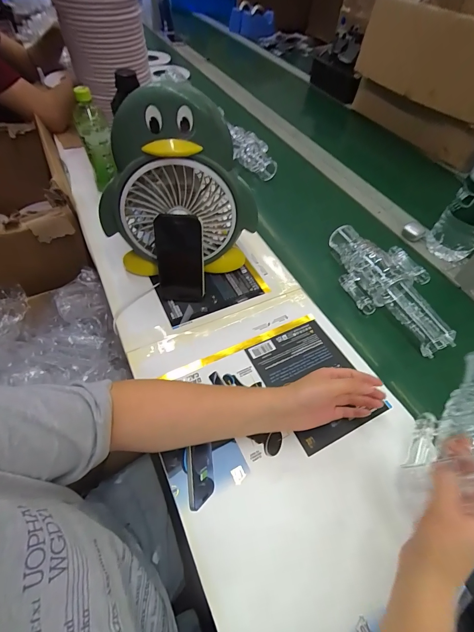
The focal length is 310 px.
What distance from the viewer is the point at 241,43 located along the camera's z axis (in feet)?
5.16

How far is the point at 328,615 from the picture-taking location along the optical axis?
322mm

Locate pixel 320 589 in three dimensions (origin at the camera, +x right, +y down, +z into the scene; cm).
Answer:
(9.0, 29.4, 33.4)

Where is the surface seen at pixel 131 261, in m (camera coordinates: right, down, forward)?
(-0.202, -0.104, 0.592)

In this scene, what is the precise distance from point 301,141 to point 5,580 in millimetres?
1206

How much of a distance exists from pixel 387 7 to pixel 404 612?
1176 millimetres

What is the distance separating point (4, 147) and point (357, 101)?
44.88 inches

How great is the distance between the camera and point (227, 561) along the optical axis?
348 millimetres

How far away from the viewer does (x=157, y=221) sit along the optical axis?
0.47m

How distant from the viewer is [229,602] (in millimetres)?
328

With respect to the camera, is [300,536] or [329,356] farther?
[329,356]

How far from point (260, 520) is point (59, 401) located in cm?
26.8

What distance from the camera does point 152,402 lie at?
37.6 cm

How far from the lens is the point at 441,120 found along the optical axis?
0.85 m

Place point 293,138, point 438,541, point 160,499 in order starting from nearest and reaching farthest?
point 438,541, point 160,499, point 293,138

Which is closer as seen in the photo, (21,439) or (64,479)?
(21,439)

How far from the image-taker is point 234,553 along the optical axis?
1.156 ft

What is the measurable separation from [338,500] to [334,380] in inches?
5.73

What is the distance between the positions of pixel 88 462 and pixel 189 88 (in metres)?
0.48

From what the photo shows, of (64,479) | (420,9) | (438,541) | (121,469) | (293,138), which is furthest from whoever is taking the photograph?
(293,138)

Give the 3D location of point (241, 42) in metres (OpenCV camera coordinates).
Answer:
(0.023, -1.378, 1.564)

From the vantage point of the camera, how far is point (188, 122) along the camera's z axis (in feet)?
1.36
